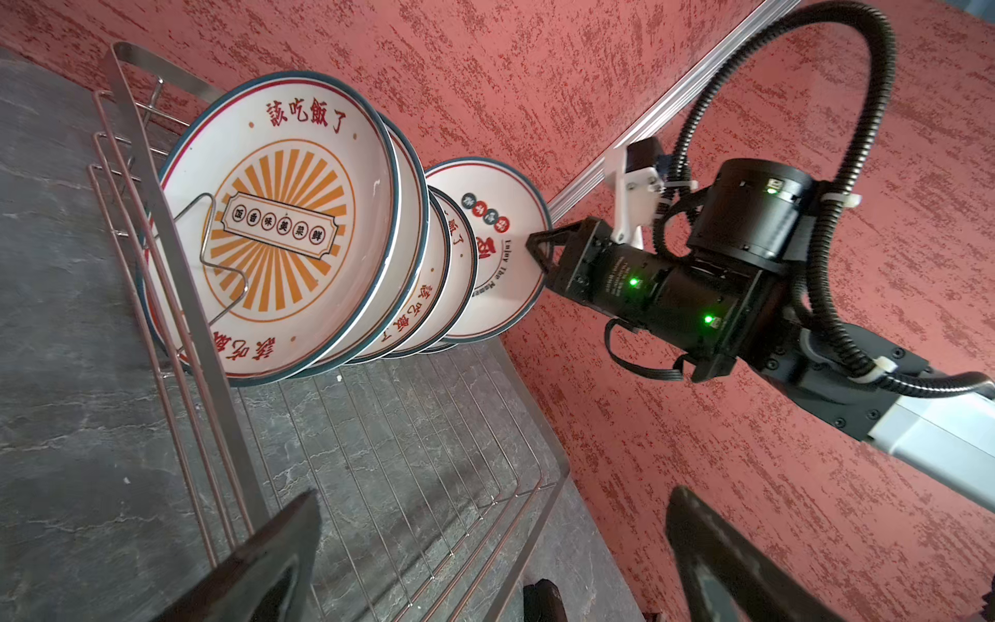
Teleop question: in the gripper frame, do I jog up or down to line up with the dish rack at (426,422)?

Down

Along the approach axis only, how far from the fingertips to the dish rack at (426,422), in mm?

260 millimeters

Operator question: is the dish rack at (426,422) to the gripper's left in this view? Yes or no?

Yes

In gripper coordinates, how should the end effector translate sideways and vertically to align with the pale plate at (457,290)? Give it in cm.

Left 3.2 centimeters; down 5.5 centimeters

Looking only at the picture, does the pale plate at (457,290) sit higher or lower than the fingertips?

Higher

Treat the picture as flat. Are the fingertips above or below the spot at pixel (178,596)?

Above

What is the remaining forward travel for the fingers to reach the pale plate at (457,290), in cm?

26.2 centimeters

